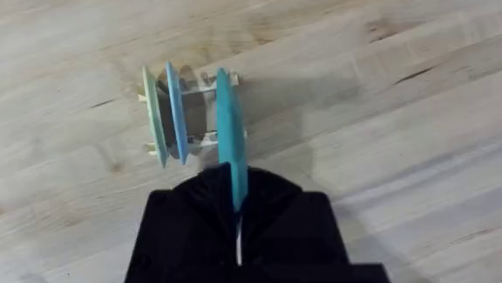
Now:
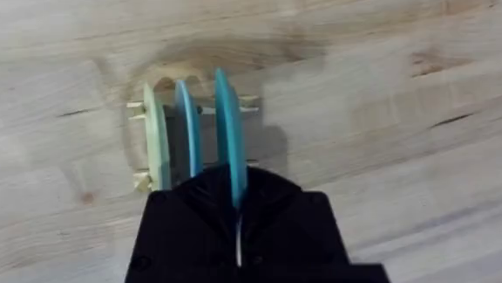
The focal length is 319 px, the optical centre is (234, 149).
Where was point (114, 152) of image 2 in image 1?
[133, 130]
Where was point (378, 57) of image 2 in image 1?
[337, 30]
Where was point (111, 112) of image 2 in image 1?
[128, 100]
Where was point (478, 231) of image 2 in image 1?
[461, 173]
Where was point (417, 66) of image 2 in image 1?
[373, 33]
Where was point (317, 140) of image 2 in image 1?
[293, 105]
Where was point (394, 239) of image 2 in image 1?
[377, 186]
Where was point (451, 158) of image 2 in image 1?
[421, 109]
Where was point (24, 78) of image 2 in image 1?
[66, 82]
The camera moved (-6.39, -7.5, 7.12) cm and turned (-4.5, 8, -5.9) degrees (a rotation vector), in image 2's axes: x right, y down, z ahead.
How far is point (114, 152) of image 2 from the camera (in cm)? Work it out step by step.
Match in image 1: (133, 130)
Lens distortion: small
Without the rotation = (133, 130) rotated by (4.5, -8, 5.9) degrees = (84, 89)
Parallax in y = 89 − 152 = -63 px
Pixels from centre = 89 − 149 = -60 px
Depth = (focal length × move down − pixels from centre × move ahead) / parallax = (319 × (-7.5) − (-60) × 7.12) / (-63) = (-2392.5 − (-427.2)) / (-63) = -1965.3 / (-63) = 31.2 cm
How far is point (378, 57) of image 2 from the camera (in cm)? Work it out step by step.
Match in image 1: (337, 30)
Lens distortion: small
Without the rotation = (337, 30) rotated by (4.5, -8, 5.9) degrees = (305, 15)
Parallax in x = 305 − 378 = -73 px
Pixels from centre = 305 − 234 = 71 px
Depth = (focal length × move right − pixels from centre × move ahead) / parallax = (319 × (-6.39) − 71 × 7.12) / (-73) = (-2038.41 − 505.52) / (-73) = -2543.93 / (-73) = 34.8 cm
